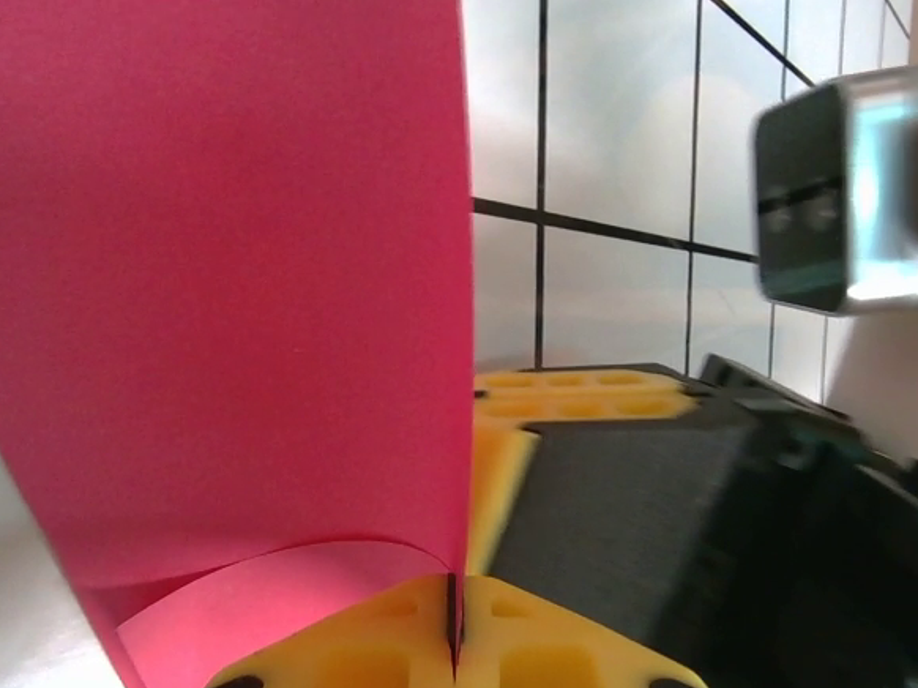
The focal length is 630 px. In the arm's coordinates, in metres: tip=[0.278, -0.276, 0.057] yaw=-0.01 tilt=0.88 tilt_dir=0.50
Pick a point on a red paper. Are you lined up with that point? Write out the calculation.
Red paper: at (208, 223)
Going straight down, the gripper lands at: (296, 542)
Error right in the image ~ -0.017 m
Error up in the image ~ 0.061 m
Image right, in the arm's axes = (cos(yaw), sin(yaw)) = (cos(-0.01), sin(-0.01)) = (1.000, -0.010)
Image up, in the arm's axes = (-sin(yaw), cos(yaw)) = (0.010, 1.000)
Move = error right * image right + error up * image up = -0.017 * (1.000, -0.010) + 0.061 * (0.010, 1.000) = (-0.016, 0.061) m
New position = tip + move = (0.278, -0.276) + (-0.016, 0.061) = (0.262, -0.215) m
Length of the move = sqrt((-0.016)**2 + 0.061**2) = 0.063 m
Lined up (within 0.02 m)? 0.063 >= 0.02, so no
